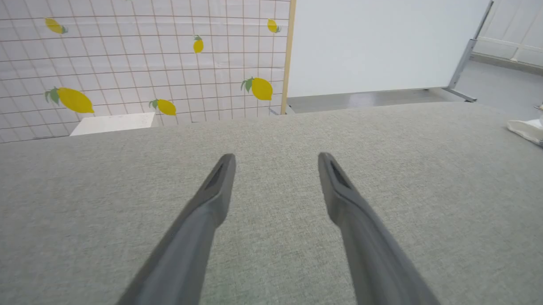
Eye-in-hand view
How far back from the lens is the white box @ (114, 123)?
Close to 67.5 centimetres.

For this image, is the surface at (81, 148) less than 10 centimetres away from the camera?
no

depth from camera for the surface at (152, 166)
It's about 20.6 centimetres away.

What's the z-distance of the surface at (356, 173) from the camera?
Around 21.4 centimetres.

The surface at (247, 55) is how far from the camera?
71.6 centimetres.

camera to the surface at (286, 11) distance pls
I'd say 67.0 centimetres.

